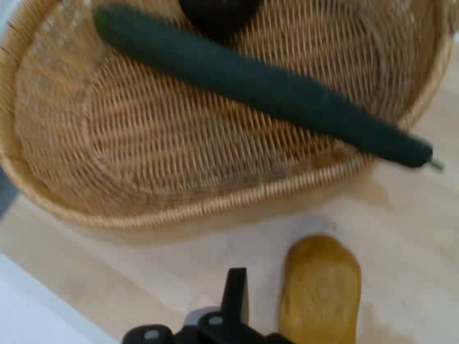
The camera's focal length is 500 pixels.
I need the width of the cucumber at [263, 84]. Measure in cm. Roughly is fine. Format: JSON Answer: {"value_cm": 3}
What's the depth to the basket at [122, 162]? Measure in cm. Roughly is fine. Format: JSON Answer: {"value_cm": 44}
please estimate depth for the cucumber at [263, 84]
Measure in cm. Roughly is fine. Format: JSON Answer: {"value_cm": 35}
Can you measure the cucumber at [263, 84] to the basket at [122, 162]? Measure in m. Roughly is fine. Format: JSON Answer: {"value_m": 0.16}
